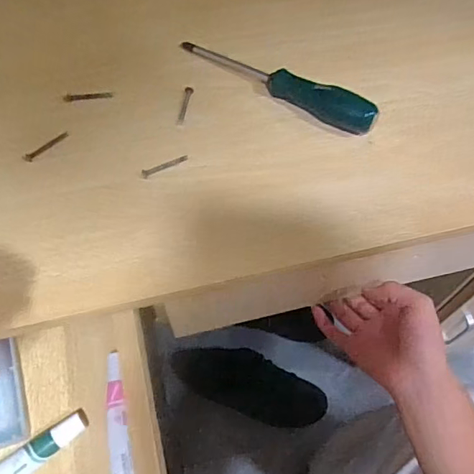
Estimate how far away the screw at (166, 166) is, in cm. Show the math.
Edge pixels: (141, 175), (188, 158)
True size parallel to the image plane ≈ 4.0 cm
Apparent size = √((188 − 141)² + (175 − 158)²) = 50 px
Focal length ≈ 490 px
Distance = focal length × true size ÷ apparent size = 490 × 4.0 ÷ 50 = 39.2 cm
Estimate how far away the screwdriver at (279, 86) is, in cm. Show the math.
Edge pixels: (180, 46), (376, 120)
True size parallel to the image plane ≈ 18.6 cm
Apparent size = √((376 − 180)² + (120 − 46)²) = 210 px
Distance = focal length × true size ÷ apparent size = 490 × 18.6 ÷ 210 = 43.4 cm
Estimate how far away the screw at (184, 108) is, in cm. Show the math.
Edge pixels: (190, 87), (178, 124)
True size parallel to the image plane ≈ 3.5 cm
Apparent size = √((190 − 178)² + (124 − 87)²) = 39 px
Distance = focal length × true size ÷ apparent size = 490 × 3.5 ÷ 39 = 44.0 cm
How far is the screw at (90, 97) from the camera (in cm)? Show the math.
Edge pixels: (62, 98), (113, 95)
True size parallel to the image plane ≈ 4.5 cm
Apparent size = √((113 − 62)² + (98 − 95)²) = 51 px
Distance = focal length × true size ÷ apparent size = 490 × 4.5 ÷ 51 = 43.2 cm
